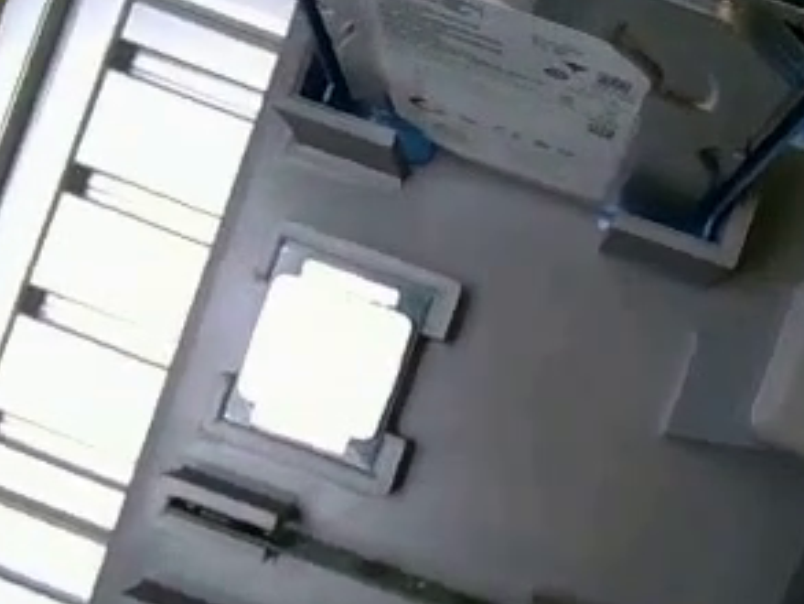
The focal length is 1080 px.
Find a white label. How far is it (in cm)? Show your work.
Pixel: (528, 97)
Edges: (373, 37), (632, 136)
Apparent span = √((632 - 373)² + (136 - 37)²) = 277 px
True span ≈ 6.0 cm
Depth = focal length · true span / apparent span = 1080 · 6.0 / 277 = 23.4 cm
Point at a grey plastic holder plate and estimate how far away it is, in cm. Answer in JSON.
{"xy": [544, 484], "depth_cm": 31.5}
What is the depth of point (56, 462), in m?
0.333
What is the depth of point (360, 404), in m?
0.303
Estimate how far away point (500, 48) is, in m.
0.212
